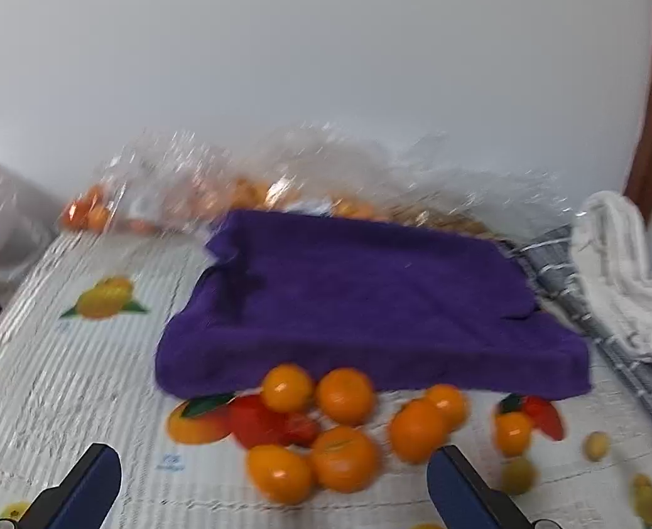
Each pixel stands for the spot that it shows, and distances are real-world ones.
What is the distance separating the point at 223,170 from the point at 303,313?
22.6 centimetres

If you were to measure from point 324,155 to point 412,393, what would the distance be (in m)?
0.321

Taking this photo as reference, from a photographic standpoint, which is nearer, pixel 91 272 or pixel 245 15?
pixel 91 272

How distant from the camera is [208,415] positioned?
0.235m

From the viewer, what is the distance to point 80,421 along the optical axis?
8.15 inches

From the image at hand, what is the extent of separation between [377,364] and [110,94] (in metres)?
0.499

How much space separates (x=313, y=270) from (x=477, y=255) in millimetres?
210

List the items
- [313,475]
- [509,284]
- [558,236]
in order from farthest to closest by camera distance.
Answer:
[558,236], [509,284], [313,475]

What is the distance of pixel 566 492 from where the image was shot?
0.216 meters

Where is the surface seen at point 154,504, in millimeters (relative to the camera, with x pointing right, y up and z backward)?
(-96, -135, -173)

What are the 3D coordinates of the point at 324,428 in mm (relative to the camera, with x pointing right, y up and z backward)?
(1, -109, -243)

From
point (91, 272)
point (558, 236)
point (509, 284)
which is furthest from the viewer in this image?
point (558, 236)

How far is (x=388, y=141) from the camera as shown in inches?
19.59

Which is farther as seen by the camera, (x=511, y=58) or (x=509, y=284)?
(x=511, y=58)

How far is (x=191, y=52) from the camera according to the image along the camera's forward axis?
1.456 ft

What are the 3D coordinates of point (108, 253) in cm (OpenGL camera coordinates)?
(-23.6, 2.0, -37.9)

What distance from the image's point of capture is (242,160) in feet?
1.569

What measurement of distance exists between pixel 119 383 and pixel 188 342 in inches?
2.59

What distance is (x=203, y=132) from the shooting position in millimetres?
501

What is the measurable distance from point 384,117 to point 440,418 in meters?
0.422

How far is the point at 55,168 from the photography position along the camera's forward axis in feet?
1.611

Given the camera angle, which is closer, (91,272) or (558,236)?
(91,272)

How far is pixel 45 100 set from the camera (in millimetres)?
433
